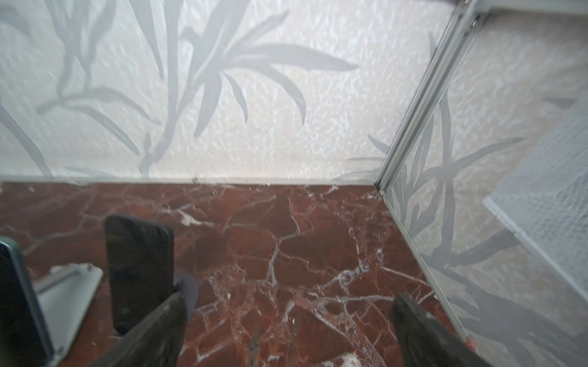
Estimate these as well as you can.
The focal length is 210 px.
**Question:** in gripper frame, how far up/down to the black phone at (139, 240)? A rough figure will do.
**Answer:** 53 millimeters down.

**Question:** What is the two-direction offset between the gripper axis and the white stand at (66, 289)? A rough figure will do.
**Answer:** 307 millimeters left, 166 millimeters down.

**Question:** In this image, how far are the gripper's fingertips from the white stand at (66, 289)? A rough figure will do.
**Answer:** Approximately 376 millimeters.

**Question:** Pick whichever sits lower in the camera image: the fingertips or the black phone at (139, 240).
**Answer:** The fingertips.

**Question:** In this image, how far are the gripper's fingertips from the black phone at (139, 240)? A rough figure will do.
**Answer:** Approximately 186 millimeters.

